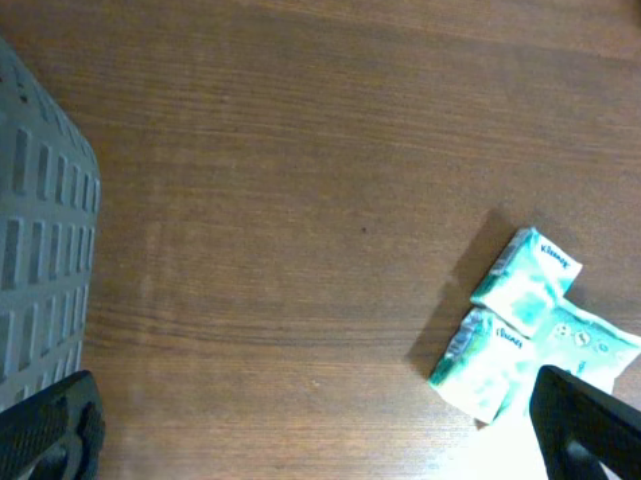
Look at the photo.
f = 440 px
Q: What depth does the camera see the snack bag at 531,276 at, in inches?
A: Roughly 13.5 inches.
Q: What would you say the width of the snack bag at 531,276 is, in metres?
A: 0.055 metres, roughly.
